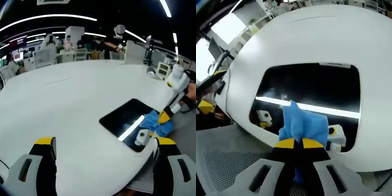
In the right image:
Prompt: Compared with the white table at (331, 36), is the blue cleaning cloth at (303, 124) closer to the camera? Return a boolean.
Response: true

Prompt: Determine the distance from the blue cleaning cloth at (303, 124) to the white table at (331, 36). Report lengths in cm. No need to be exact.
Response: 26

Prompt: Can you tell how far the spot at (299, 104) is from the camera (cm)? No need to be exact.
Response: 15

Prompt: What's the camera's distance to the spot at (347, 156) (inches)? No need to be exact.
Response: 3

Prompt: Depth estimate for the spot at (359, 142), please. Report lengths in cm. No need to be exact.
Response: 9

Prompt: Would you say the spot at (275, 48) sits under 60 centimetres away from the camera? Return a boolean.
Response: true

